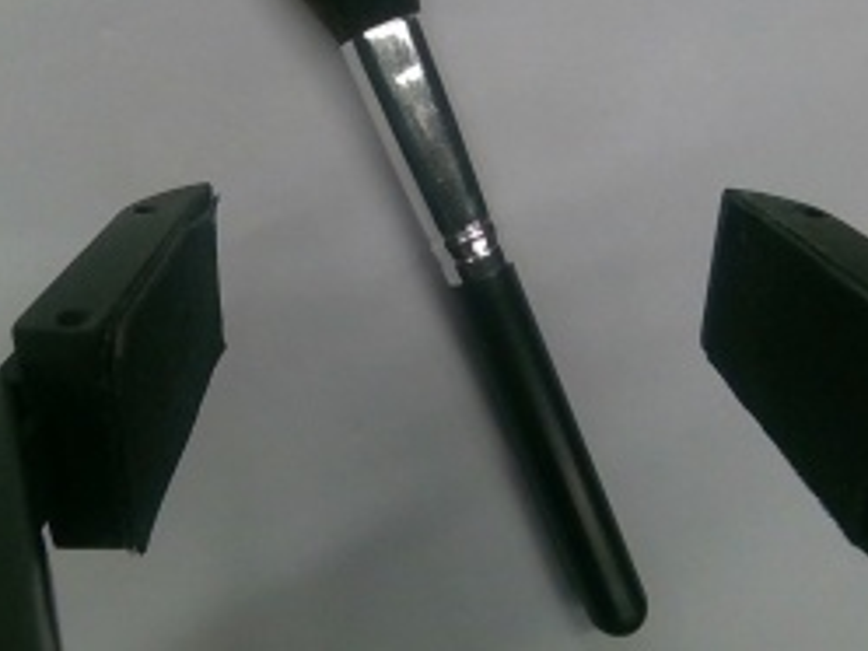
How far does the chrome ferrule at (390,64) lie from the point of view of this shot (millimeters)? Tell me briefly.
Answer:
The chrome ferrule at (390,64) is at a depth of 130 mm.
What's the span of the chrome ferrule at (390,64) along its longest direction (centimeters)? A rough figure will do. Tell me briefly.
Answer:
Measured end to end, the chrome ferrule at (390,64) is approximately 5 cm.
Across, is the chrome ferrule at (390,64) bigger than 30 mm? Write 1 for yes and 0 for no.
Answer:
0
